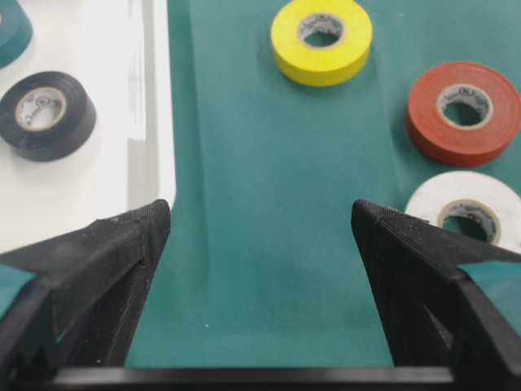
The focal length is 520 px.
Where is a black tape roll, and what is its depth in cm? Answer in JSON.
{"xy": [54, 93], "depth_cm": 37.8}
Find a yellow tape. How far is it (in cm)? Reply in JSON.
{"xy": [312, 65], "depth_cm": 37.3}
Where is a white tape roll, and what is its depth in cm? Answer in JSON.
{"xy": [475, 195], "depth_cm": 31.8}
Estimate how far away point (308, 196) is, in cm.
34.9
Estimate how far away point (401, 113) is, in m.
0.369
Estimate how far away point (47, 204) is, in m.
0.362
